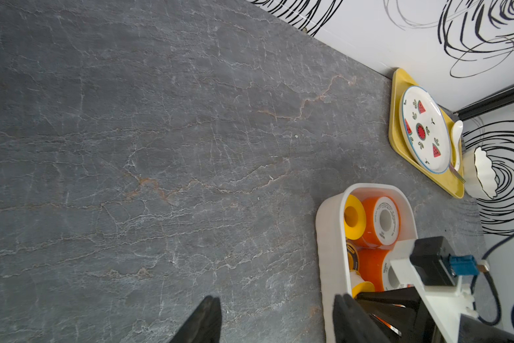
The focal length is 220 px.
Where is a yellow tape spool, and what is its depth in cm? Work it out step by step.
Pixel: (354, 210)
Edges: (355, 196), (355, 239)
Apparent size = 239 − 196 = 43 px
Actual size ≈ 5.7 cm
Depth = focal length × actual size / apparent size = 220 × 5.7 / 43 = 29.2 cm
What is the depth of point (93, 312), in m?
0.189
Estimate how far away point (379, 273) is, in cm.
30.6
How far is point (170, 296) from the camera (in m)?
0.219
